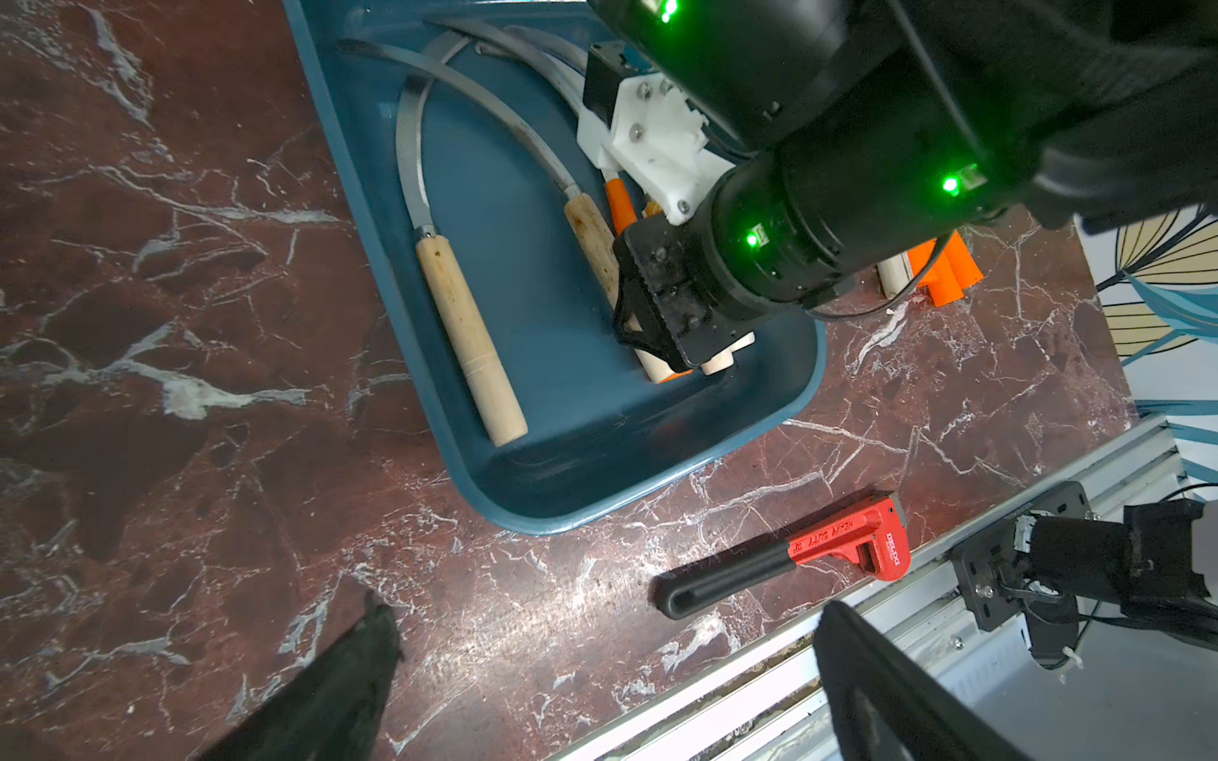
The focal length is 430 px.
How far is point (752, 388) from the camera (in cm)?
30.9
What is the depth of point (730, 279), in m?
0.173
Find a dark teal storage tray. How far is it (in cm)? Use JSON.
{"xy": [619, 434], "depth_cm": 29.5}
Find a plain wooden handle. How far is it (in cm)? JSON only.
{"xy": [585, 220], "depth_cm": 28.7}
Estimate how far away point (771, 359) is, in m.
0.312
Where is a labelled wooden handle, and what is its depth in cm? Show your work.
Pixel: (476, 352)
Edge pixels: (428, 238), (512, 440)
Size in pixels = sqrt((512 - 428)**2 + (440 - 238)**2) = 219 px
Physical size ~ 12.6 cm
Depth = focal length * physical size / size in pixels = 430 * 12.6 / 219 = 24.7 cm
